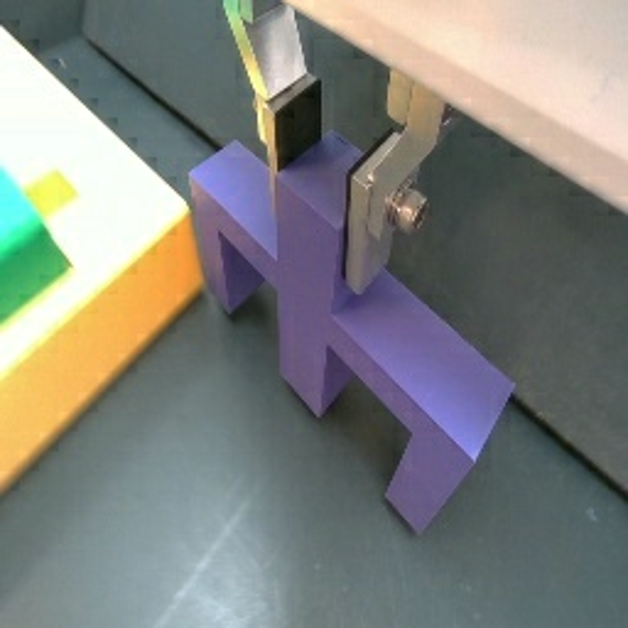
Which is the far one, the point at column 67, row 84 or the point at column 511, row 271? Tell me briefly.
The point at column 67, row 84 is the farther one.
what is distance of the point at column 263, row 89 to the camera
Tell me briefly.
Its depth is about 12.8 cm.
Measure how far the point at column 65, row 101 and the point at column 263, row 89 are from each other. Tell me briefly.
Looks like 19.4 cm.
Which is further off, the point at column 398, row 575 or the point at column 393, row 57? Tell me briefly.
The point at column 398, row 575 lies farther out.
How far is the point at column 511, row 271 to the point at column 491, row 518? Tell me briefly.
Around 10.0 cm, point to point.
